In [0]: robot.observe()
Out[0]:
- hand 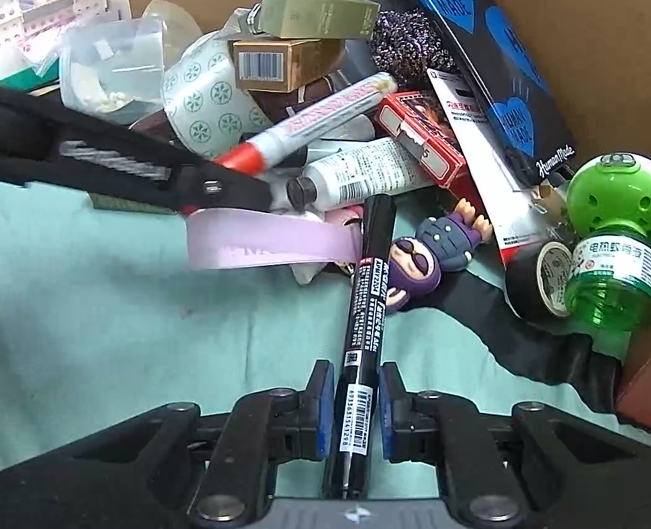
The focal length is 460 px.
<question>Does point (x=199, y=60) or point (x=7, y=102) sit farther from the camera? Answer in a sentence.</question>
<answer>Out of point (x=199, y=60) and point (x=7, y=102), the one further from the camera is point (x=199, y=60).</answer>
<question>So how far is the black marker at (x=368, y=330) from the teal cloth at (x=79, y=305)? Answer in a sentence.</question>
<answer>The Euclidean distance from the black marker at (x=368, y=330) to the teal cloth at (x=79, y=305) measures 15 cm.</answer>
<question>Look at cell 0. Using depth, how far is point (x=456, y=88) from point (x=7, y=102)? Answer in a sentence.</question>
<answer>Point (x=456, y=88) and point (x=7, y=102) sit about 22 cm from each other.</answer>
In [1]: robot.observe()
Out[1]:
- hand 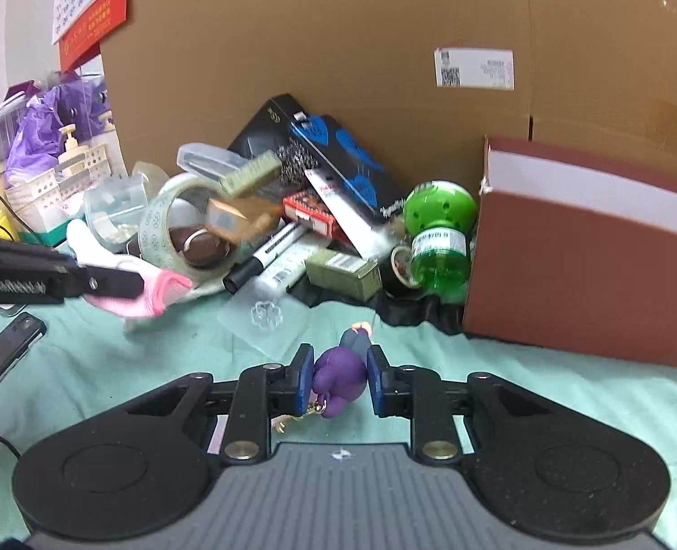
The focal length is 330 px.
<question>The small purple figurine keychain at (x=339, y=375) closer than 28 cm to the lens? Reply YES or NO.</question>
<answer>YES.</answer>
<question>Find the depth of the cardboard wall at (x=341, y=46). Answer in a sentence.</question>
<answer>From the lens, the cardboard wall at (x=341, y=46) is about 30 cm away.</answer>
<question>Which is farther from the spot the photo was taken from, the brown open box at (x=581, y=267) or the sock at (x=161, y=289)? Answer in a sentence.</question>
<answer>As for the brown open box at (x=581, y=267) and the sock at (x=161, y=289), the farther away is the sock.</answer>
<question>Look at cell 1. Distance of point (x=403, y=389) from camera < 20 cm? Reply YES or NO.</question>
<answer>YES.</answer>
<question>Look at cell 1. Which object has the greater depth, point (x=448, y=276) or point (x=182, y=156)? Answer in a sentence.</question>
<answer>Comparing point (x=182, y=156) and point (x=448, y=276), the more distant object is point (x=182, y=156).</answer>
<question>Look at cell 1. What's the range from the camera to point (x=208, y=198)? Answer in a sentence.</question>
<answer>The photo places point (x=208, y=198) at a depth of 27 cm.</answer>
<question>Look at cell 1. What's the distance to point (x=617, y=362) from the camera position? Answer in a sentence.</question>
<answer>Along the camera's viewing axis, point (x=617, y=362) is 18 cm out.</answer>
